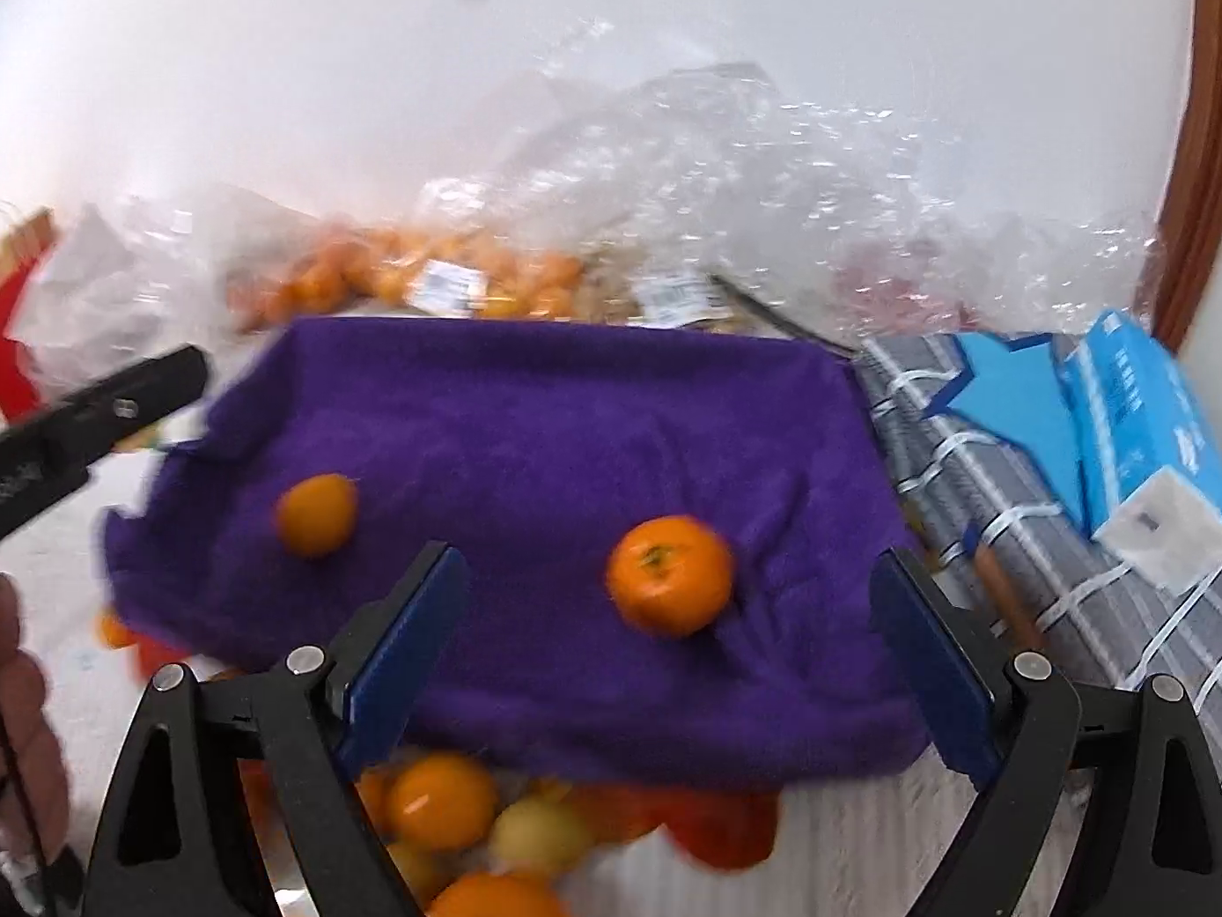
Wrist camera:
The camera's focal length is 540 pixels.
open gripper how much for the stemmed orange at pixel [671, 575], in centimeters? 4.4 cm
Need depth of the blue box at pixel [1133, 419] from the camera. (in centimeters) 19.2 cm
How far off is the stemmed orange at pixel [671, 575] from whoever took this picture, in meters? 0.170 m
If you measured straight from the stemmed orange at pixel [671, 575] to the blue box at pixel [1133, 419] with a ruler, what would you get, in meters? 0.233 m
